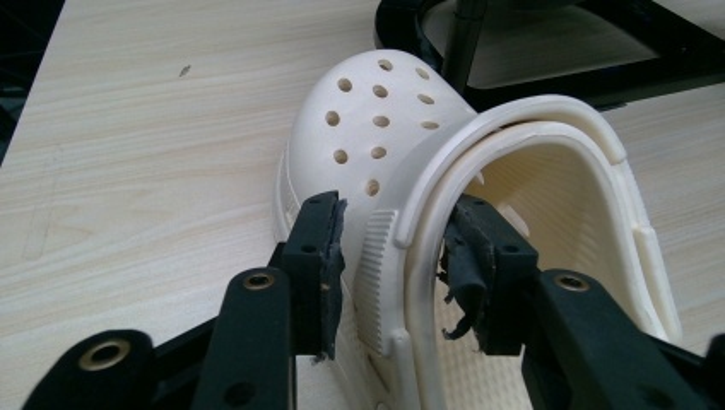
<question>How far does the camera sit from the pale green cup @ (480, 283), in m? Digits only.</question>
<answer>Can't see any pale green cup</answer>
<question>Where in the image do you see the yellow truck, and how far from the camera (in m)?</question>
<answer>No yellow truck in view</answer>
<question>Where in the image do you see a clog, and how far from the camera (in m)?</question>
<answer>(377, 111), 0.166 m</answer>
